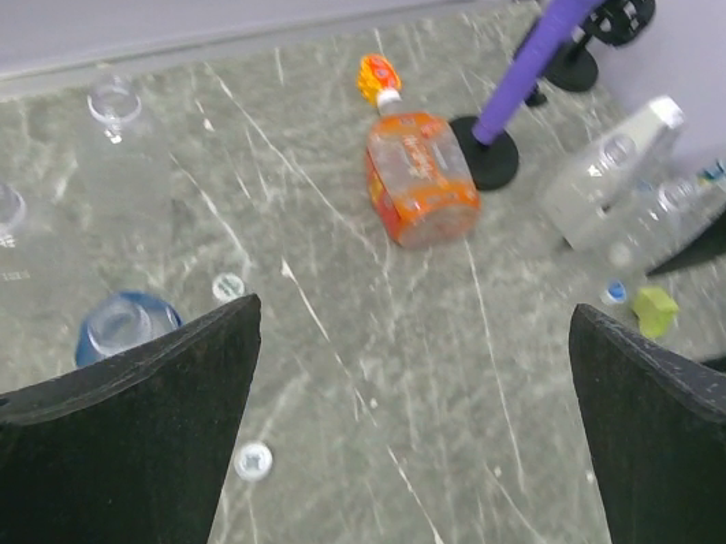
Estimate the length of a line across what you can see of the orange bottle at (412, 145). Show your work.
Physical span ≈ 10.8 cm
Edge pixels: (366, 164), (451, 131)
Apparent span = √((451 − 366)² + (164 − 131)²) = 91 px
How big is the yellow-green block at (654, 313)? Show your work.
Physical span ≈ 5.5 cm
Edge pixels: (637, 296), (669, 328)
Apparent span = √((669 − 637)² + (328 − 296)²) = 45 px
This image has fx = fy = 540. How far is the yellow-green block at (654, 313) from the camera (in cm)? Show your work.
Distance = focal length × physical span / apparent span = 540 × 5.5 / 45 = 66.0 cm
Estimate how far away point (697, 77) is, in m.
0.782
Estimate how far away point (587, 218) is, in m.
0.569
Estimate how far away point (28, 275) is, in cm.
34.4
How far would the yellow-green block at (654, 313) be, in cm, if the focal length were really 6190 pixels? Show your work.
Distance = focal length × physical span / apparent span = 6190 × 5.5 / 45 = 756.6 cm
